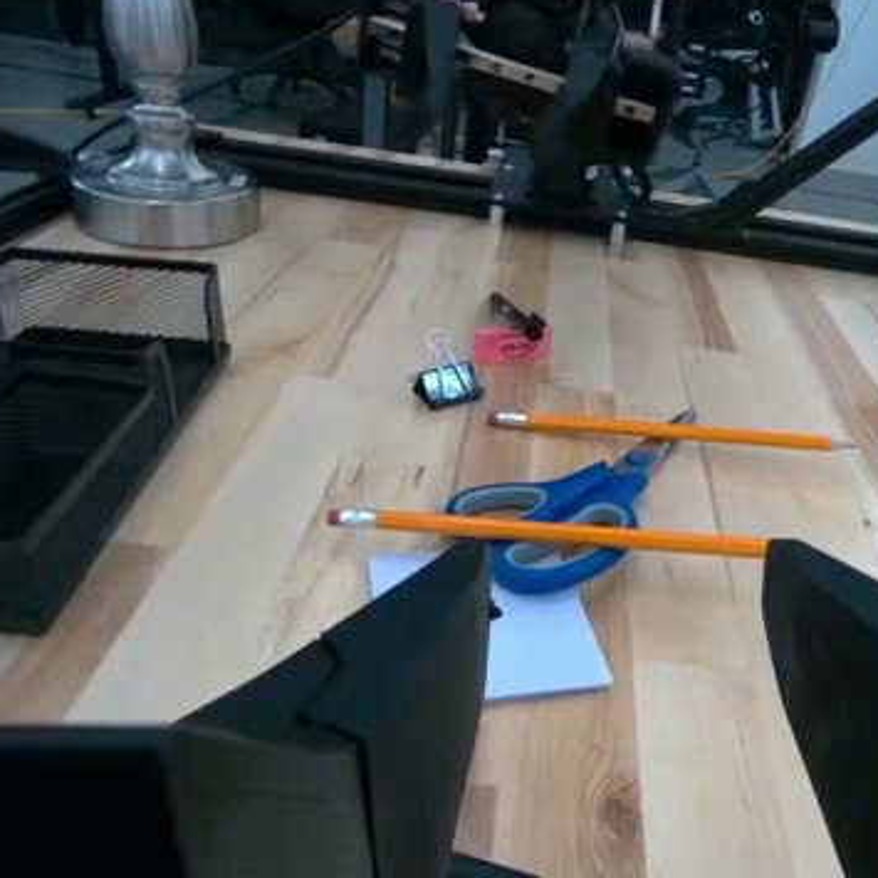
side-to-side offset of the pencil at x=359, y=518 from fingertips
[cm]

The left/right gap between the gripper fingers and the pencil at x=359, y=518 measures 9.0 cm to the left.

How far in the gripper's pointing direction does the binder clip at x=446, y=384 lie beyond the fingertips, in cm?

The fingertips would draw level with the binder clip at x=446, y=384 after a forward move of 31.5 cm.

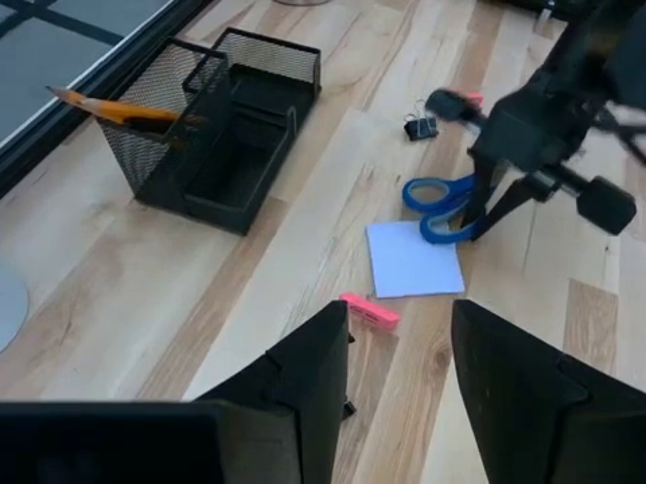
side-to-side offset of the blue-handled scissors from fingertips
[cm]

The left/right gap between the gripper fingers and the blue-handled scissors measures 5.9 cm to the right.

How far in the gripper's pointing direction does the blue-handled scissors lie beyond the fingertips, in cm?

The fingertips would draw level with the blue-handled scissors after a forward move of 29.6 cm.

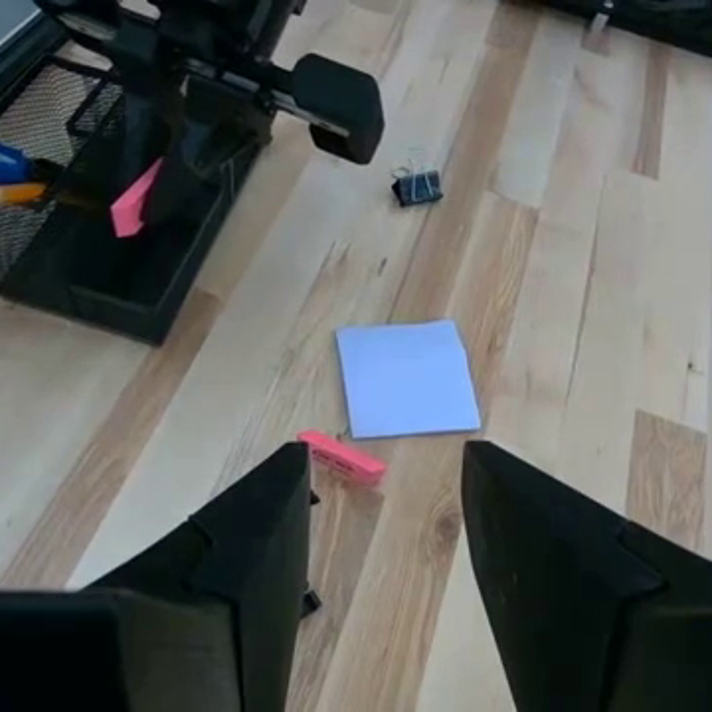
side-to-side offset of the organizer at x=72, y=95 from fingertips
[cm]

The left/right gap between the gripper fingers and the organizer measures 16.8 cm to the left.

How far in the gripper's pointing direction does the organizer lie beyond the fingertips, in cm?

The fingertips would draw level with the organizer after a forward move of 31.9 cm.

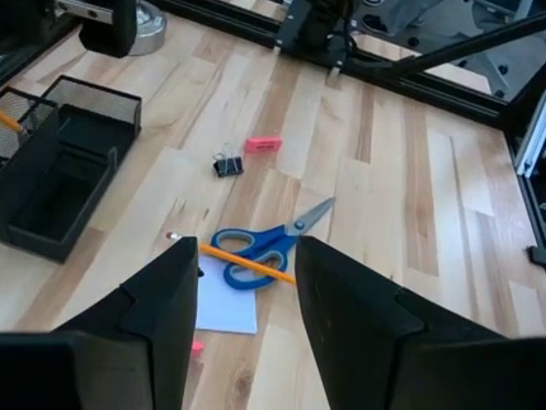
side-to-side offset of the black organizer at x=27, y=182 from fingertips
[cm]

The left/right gap between the gripper fingers and the black organizer at x=27, y=182 measures 18.3 cm to the left.

How far in the gripper's pointing direction does the scissors lie beyond the fingertips, in cm?

The fingertips would draw level with the scissors after a forward move of 29.5 cm.

